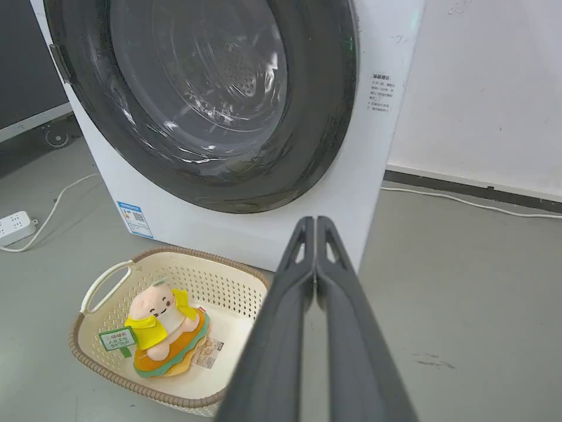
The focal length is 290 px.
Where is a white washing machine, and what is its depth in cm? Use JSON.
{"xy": [235, 94], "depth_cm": 48.8}
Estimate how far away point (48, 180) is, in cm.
99.7
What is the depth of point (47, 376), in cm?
51.0
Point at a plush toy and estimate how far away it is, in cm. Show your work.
Position in the image: (170, 326)
Edge pixels: (129, 312), (194, 352)
Span in pixels = √((194 − 129)² + (352 − 312)²) = 76 px
True span ≈ 13.5 cm
Depth = focal length × true span / span in pixels = 290 × 13.5 / 76 = 51.5 cm
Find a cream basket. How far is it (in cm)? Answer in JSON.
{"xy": [225, 286], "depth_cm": 58.8}
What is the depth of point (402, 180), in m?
1.03
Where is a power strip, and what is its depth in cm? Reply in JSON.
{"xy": [3, 232], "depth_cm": 75.5}
